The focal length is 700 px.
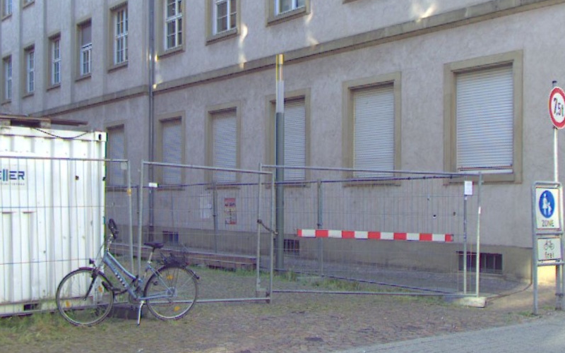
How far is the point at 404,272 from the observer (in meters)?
14.8

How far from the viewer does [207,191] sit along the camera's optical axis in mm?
16863

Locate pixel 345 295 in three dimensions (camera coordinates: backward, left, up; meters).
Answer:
(-10.72, -0.92, -1.75)

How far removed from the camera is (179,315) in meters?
8.74

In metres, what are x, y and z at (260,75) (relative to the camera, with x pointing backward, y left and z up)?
(-19.00, 0.65, 2.64)

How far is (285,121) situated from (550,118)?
873 centimetres

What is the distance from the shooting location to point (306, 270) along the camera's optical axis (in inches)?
562

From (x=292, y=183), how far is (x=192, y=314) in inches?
372

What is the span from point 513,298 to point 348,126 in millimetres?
6727

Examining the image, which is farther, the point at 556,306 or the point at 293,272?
the point at 293,272

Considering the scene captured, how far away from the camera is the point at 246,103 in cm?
1940

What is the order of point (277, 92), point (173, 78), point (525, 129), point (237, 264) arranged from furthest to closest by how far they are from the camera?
point (173, 78) > point (277, 92) > point (237, 264) > point (525, 129)

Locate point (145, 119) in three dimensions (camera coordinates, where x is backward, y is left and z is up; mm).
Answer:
(-23163, 4653, 1854)

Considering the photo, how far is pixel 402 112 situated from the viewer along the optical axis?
1552cm

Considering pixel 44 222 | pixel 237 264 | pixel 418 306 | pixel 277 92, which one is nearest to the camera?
pixel 44 222

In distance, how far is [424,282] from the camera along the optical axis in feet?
42.2

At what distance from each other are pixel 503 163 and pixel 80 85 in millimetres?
17848

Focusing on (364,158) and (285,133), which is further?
(285,133)

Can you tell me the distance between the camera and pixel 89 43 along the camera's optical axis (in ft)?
84.5

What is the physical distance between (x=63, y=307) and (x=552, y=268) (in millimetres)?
8713

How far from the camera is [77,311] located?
8772 mm

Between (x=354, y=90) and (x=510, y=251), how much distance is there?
17.4 feet

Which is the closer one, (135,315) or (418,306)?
(135,315)
